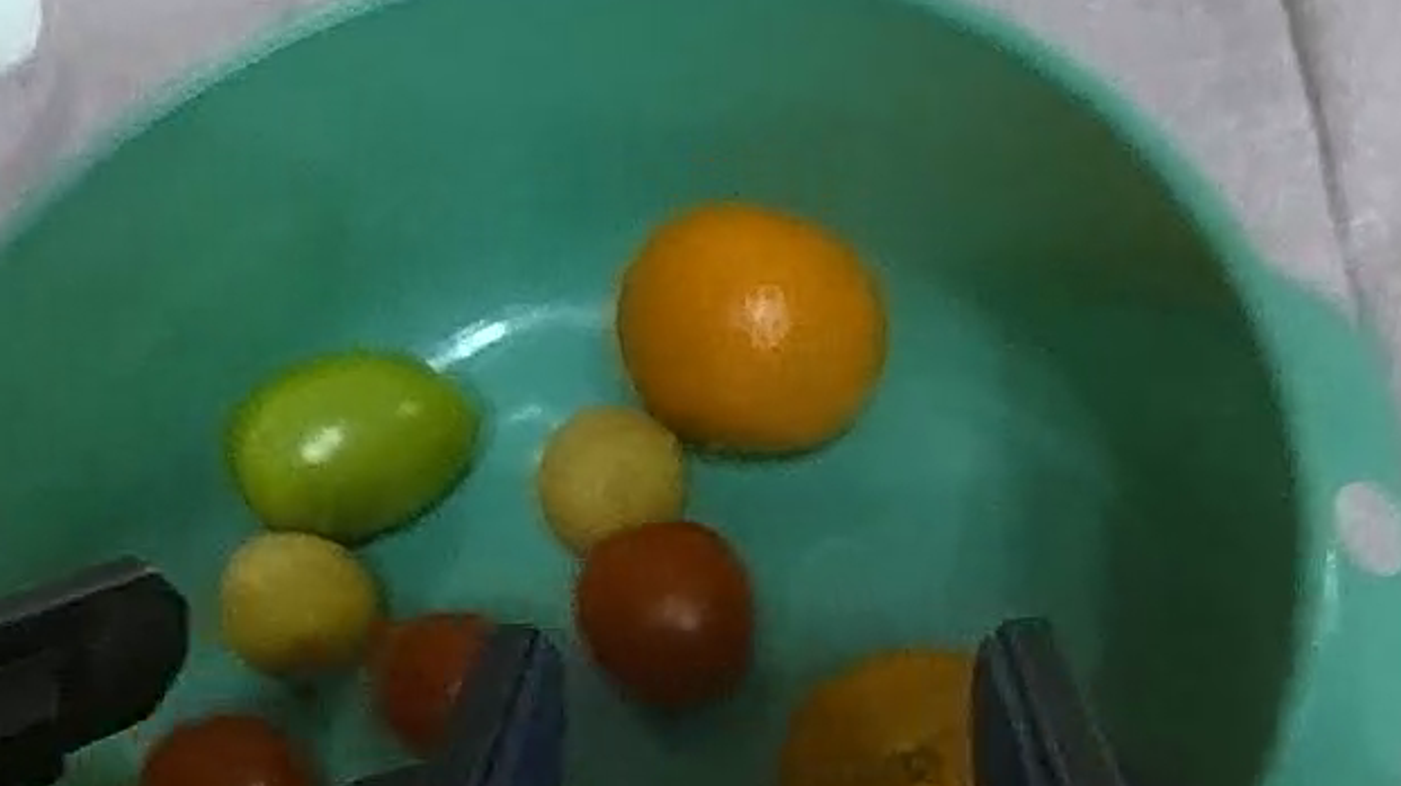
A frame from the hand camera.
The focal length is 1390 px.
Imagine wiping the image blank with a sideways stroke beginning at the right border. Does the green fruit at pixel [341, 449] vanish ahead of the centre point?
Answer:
no
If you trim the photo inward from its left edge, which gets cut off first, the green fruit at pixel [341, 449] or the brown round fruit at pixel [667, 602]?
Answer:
the green fruit
